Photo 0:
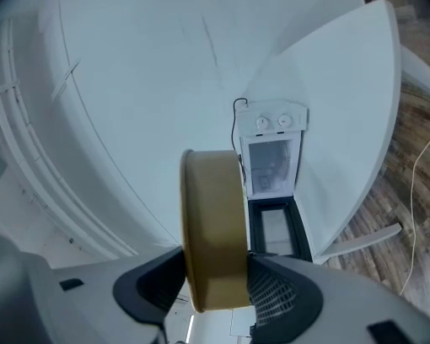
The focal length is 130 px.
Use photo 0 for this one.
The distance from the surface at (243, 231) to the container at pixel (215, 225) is 0.9 inches.
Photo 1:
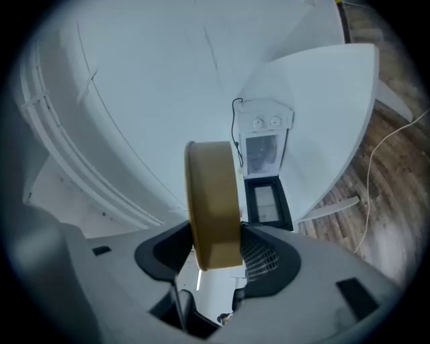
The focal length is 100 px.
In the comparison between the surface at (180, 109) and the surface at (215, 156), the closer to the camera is the surface at (215, 156).
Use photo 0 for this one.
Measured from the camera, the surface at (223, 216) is 3.8 inches away.
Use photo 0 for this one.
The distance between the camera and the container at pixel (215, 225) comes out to 3.7 inches.
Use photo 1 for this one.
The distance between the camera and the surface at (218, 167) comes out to 4.1 inches.
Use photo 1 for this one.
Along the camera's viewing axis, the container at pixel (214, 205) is 3.9 inches out.
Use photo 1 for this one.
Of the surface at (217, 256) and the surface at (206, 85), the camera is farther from the surface at (206, 85).
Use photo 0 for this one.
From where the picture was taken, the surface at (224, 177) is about 4.1 inches away.
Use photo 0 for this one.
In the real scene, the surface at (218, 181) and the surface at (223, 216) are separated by 1.1 inches, point to point.
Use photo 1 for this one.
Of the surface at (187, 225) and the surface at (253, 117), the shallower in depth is the surface at (187, 225).
